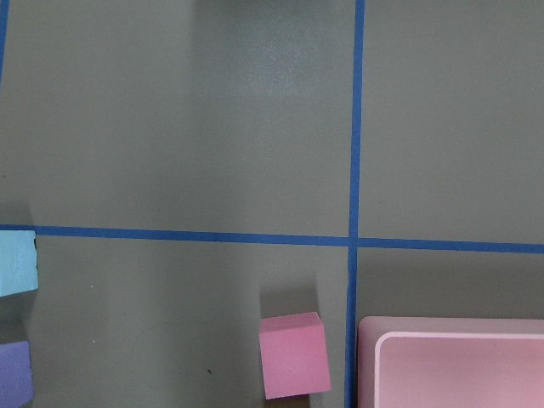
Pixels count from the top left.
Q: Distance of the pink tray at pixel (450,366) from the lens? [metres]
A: About 0.417 metres.
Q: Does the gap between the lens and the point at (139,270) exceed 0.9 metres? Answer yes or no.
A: No.
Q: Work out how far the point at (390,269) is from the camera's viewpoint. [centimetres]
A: About 42.3 centimetres.
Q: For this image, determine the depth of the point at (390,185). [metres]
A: About 0.430 metres.
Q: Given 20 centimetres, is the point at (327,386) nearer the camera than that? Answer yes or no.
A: No.
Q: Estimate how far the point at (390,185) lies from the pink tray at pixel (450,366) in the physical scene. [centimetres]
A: About 20.3 centimetres.
